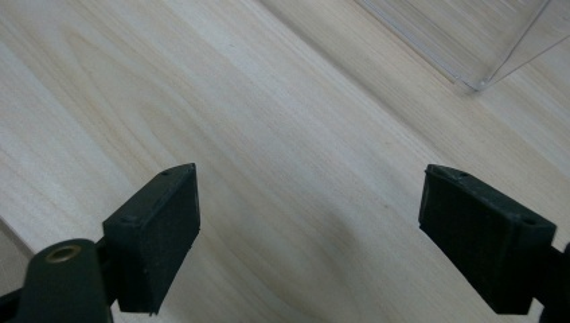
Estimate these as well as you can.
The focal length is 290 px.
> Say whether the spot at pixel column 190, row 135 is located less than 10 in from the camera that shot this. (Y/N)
Y
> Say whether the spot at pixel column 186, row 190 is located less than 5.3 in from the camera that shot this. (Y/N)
Y
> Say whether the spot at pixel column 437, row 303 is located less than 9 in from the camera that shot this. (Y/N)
Y
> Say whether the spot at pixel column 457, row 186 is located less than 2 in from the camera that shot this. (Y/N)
N
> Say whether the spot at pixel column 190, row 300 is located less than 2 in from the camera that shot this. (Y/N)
N
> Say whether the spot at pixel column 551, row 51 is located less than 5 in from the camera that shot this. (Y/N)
N
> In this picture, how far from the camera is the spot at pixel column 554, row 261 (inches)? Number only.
2.5
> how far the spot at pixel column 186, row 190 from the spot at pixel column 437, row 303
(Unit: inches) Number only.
4.4
